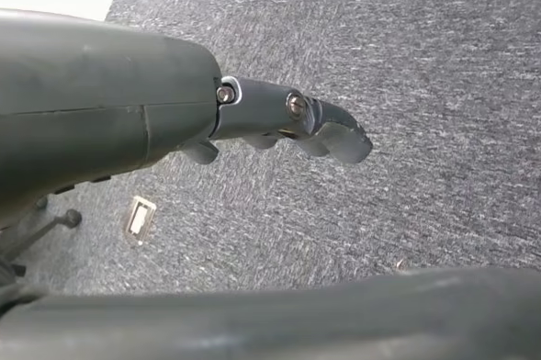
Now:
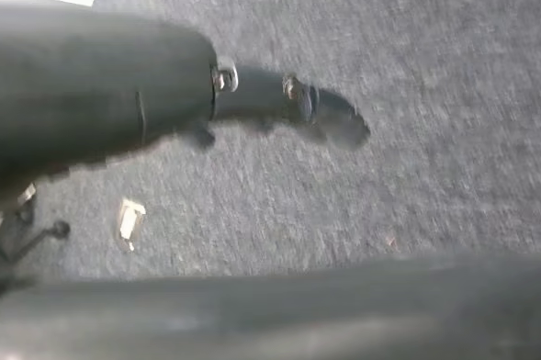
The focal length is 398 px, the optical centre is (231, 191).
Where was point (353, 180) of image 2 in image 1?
[365, 196]
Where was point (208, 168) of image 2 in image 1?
[221, 170]
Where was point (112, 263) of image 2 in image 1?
[120, 255]
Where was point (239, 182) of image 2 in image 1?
[250, 187]
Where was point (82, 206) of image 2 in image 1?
[94, 196]
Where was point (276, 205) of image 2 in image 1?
[286, 214]
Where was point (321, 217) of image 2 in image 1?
[330, 231]
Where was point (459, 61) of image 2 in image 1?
[485, 83]
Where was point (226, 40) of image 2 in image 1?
[247, 42]
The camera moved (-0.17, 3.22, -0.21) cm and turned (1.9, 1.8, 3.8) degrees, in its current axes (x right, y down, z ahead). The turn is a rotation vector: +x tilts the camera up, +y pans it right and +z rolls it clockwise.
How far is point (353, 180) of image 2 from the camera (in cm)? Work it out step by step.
Match in image 1: (365, 196)
Lens distortion: small
Corrected for the turn = (365, 196) rotated by (-1.9, -1.8, -3.8) degrees = (352, 201)
Disparity in y = 201 - 180 = 21 px
Pixels from centre = 201 - 191 = 10 px
Depth = (focal length * move down - pixels from centre * move ahead) / disparity = (398 * 3.22 - 10 * (-0.21)) / 21 = (1281.56 - (-2.1)) / 21 = 1283.66 / 21 = 61.1 cm
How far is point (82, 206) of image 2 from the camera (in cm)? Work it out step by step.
Match in image 1: (94, 196)
Lens distortion: small
Corrected for the turn = (94, 196) rotated by (-1.9, -1.8, -3.8) degrees = (81, 219)
Disparity in y = 219 - 206 = 13 px
Pixels from centre = 219 - 191 = 28 px
Depth = (focal length * move down - pixels from centre * move ahead) / disparity = (398 * 3.22 - 28 * (-0.21)) / 13 = (1281.56 - (-5.88)) / 13 = 1287.44 / 13 = 99.0 cm
